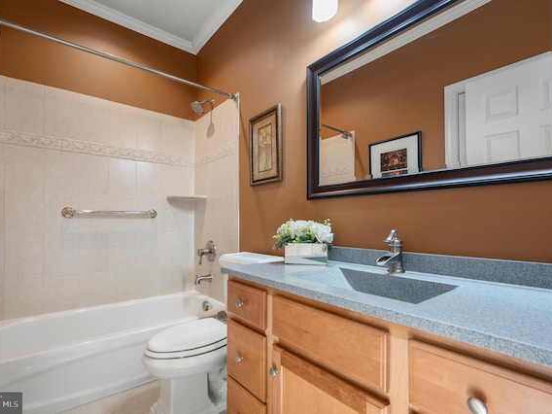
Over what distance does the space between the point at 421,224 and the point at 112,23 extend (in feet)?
9.16

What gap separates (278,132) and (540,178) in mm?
1214

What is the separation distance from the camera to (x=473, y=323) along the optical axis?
0.53m

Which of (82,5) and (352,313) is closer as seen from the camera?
(352,313)

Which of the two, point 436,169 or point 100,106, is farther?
point 100,106

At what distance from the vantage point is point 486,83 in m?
0.94

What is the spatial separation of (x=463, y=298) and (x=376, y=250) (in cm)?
50

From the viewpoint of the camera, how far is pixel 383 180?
47.3 inches

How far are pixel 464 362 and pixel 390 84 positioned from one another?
3.59 feet

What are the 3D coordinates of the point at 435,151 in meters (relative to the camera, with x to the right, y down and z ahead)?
(0.60, -0.21, 1.05)

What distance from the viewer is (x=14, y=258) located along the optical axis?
71.7 inches

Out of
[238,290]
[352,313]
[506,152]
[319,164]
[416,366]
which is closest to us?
[416,366]

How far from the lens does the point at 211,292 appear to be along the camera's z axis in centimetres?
235

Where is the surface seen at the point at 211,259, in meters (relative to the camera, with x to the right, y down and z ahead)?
(-0.56, 0.45, 2.33)

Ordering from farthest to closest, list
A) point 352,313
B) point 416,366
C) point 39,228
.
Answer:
point 39,228
point 352,313
point 416,366

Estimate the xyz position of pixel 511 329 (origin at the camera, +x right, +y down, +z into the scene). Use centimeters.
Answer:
(41, 22, 50)

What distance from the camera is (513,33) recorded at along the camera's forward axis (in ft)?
2.94

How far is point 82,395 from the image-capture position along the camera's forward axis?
1603mm

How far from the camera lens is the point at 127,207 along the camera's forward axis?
2.30 meters

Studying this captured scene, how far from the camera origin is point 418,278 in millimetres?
979

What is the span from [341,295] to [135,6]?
8.81 feet

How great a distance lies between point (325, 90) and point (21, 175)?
213 centimetres

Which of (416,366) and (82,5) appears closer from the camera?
(416,366)
